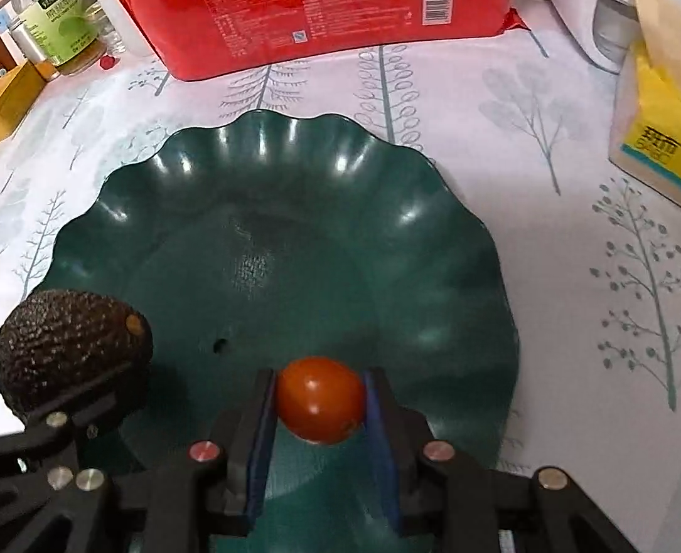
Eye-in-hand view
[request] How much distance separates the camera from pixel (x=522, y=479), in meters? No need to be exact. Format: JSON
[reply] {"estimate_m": 0.07}
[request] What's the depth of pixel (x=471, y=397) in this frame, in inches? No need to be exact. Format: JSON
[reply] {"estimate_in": 5}
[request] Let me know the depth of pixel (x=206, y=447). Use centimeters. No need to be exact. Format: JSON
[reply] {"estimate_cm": 7}
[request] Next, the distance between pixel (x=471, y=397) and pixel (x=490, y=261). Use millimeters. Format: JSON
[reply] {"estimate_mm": 52}
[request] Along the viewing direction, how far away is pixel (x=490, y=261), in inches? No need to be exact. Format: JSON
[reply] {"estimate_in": 6}
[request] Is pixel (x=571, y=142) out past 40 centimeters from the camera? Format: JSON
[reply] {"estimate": false}
